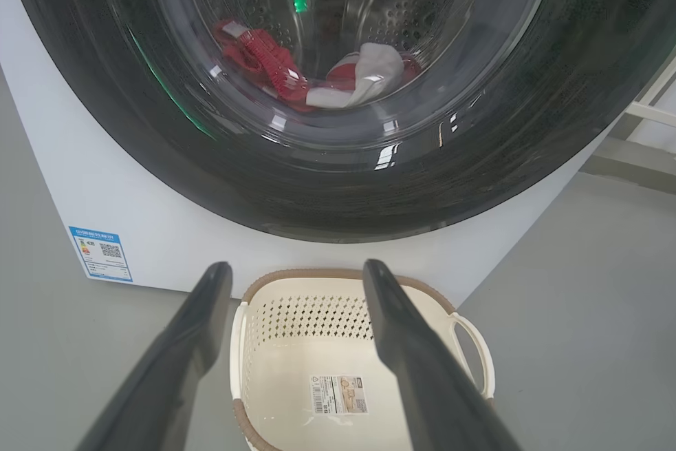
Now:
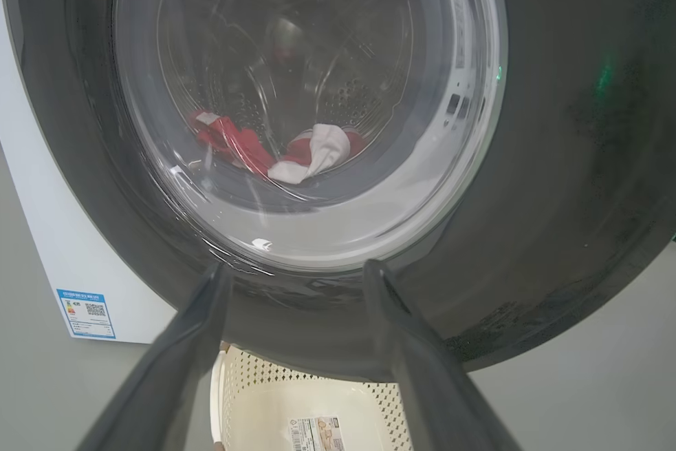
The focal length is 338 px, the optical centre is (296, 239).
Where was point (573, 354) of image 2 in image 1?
[614, 330]
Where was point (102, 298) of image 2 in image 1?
[117, 238]
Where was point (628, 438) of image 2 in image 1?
[665, 422]
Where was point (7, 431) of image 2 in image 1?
[22, 369]
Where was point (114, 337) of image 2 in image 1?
[131, 280]
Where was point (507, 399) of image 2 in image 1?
[542, 371]
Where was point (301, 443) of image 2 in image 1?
[322, 401]
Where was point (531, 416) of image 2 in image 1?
[565, 391]
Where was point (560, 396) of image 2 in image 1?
[598, 372]
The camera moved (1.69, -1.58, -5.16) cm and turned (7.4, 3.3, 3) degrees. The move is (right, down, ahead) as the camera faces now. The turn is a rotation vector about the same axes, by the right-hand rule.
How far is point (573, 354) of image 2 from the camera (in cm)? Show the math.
Same point in image 1: (614, 330)
Lens distortion: too large to triangulate
Depth ≈ 78.5 cm
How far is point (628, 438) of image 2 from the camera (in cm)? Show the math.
Same point in image 1: (665, 422)
Lens distortion: too large to triangulate
Depth ≈ 63.4 cm
